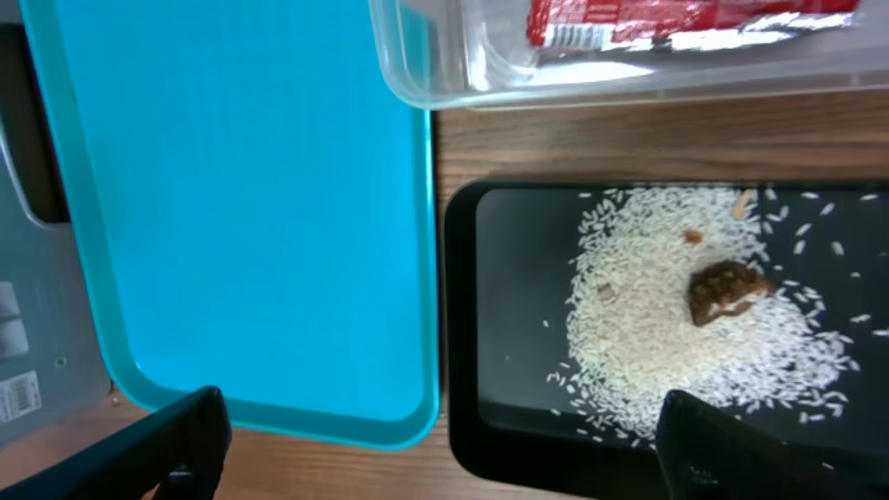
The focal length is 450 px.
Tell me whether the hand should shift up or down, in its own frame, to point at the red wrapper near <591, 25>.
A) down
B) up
B
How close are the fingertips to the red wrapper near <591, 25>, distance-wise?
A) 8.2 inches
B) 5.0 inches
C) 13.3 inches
A
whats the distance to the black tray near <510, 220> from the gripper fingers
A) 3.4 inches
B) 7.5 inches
B
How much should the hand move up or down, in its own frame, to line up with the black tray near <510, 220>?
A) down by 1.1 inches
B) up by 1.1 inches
A
